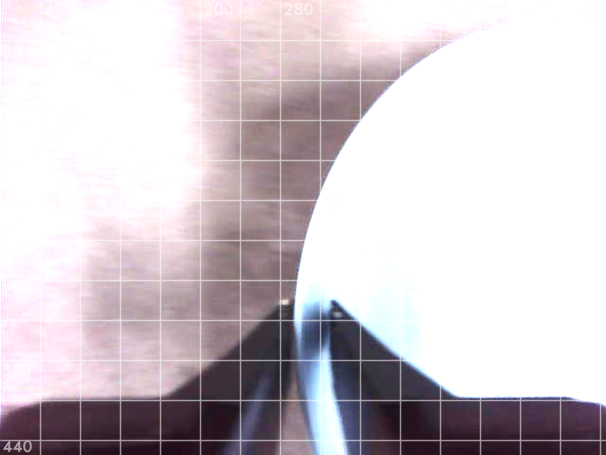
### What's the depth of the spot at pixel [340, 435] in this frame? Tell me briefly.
Roughly 0.134 m from the viewpoint.

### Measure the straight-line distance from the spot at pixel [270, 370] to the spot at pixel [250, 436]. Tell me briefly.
About 0.017 m apart.

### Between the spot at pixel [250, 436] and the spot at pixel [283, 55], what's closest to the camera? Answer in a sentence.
It looks like the spot at pixel [250, 436] is nearer.

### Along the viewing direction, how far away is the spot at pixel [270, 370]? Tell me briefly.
Approximately 0.095 m.

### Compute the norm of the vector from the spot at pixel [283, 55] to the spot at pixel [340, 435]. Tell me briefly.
~0.165 m

